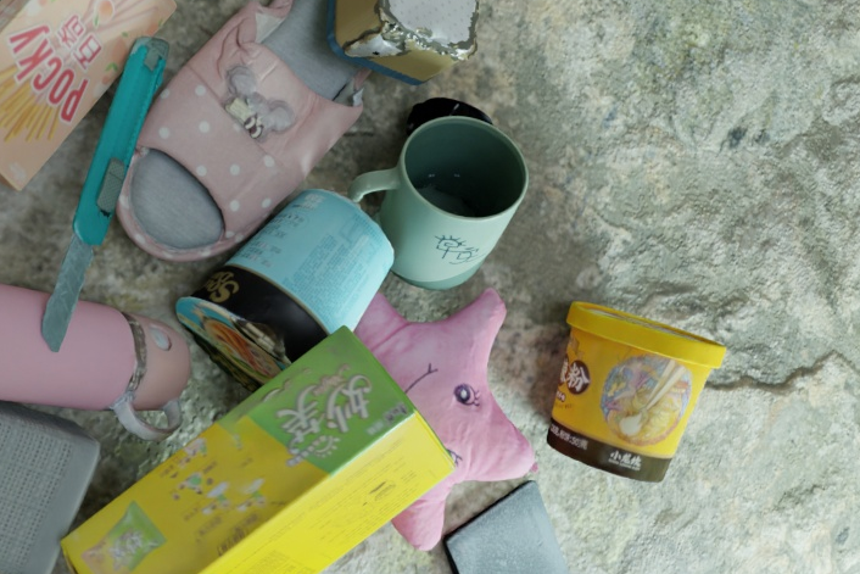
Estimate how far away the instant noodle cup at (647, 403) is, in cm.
86.4
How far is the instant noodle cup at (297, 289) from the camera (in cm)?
73.2
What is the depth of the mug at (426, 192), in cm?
75.9
